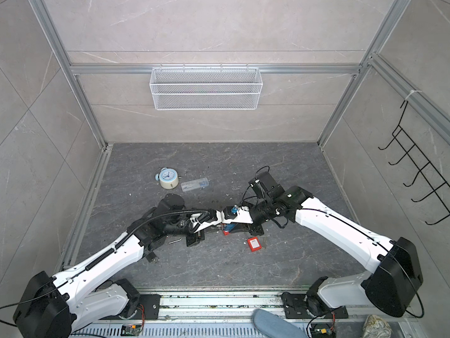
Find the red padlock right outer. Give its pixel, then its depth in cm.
(254, 244), 87.6 cm
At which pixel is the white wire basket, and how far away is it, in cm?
(227, 92), 95.6 cm
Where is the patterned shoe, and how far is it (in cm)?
(375, 327), 68.9 cm
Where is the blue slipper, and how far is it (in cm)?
(272, 326), 69.5 cm
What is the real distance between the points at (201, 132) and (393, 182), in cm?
83.2
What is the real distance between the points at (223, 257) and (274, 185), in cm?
38.7
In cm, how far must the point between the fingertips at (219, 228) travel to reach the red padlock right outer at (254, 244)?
23.1
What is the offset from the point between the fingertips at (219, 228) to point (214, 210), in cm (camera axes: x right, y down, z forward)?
-2.1, -7.7, -10.0
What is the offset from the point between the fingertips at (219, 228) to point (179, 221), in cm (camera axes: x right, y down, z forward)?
-11.7, -4.5, -9.3
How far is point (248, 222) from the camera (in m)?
0.668
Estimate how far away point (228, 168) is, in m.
1.133
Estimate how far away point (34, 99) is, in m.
0.766
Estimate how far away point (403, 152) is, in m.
0.758
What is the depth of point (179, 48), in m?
0.889
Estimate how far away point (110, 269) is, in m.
0.484
